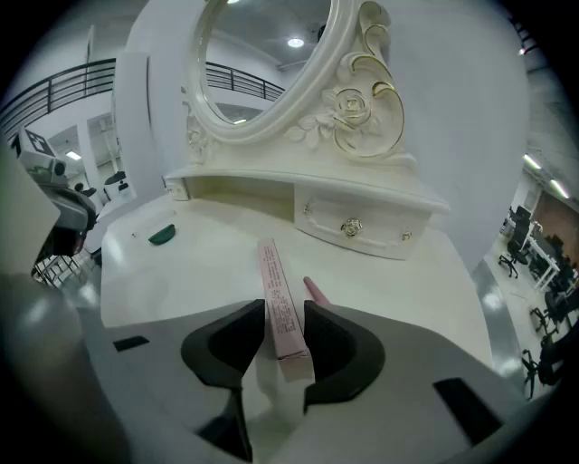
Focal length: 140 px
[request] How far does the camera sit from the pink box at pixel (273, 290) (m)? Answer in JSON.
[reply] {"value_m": 0.114}
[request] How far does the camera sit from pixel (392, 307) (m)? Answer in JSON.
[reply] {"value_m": 0.103}
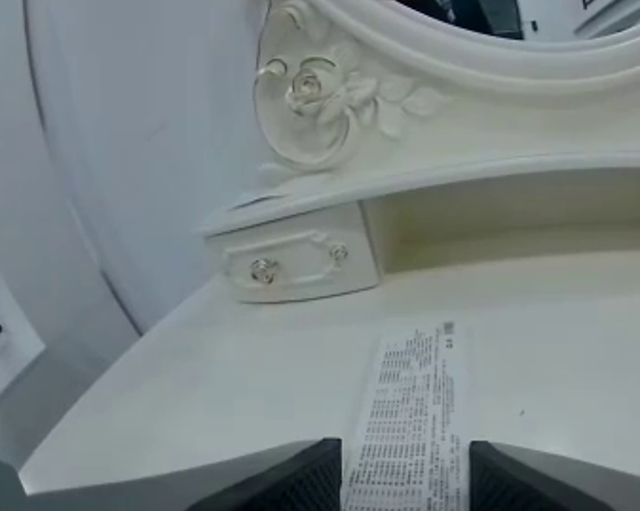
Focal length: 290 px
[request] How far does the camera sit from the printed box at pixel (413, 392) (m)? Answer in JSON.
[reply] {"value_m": 0.117}
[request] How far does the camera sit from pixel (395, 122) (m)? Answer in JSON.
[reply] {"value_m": 0.295}
